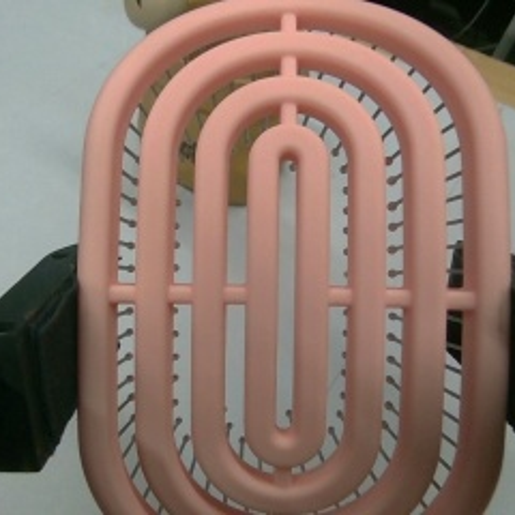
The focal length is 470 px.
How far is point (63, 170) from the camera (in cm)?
25.8
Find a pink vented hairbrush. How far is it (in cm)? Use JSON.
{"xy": [213, 284], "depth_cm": 7.5}
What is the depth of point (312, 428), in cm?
7.5
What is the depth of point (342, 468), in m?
0.074
